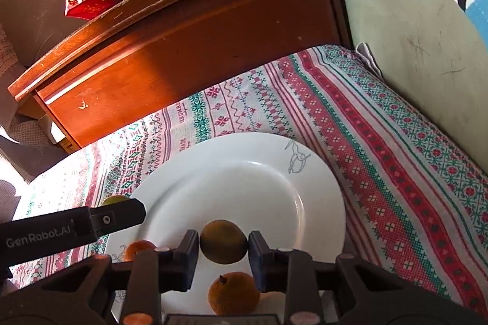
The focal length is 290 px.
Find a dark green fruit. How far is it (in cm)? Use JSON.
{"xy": [223, 247], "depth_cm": 13.7}
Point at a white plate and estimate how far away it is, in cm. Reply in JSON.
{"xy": [316, 203], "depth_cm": 19.2}
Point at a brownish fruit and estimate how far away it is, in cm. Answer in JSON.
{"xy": [233, 294], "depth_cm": 15.2}
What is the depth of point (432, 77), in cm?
18.5
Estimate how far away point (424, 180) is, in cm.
16.5
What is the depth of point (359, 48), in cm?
30.3
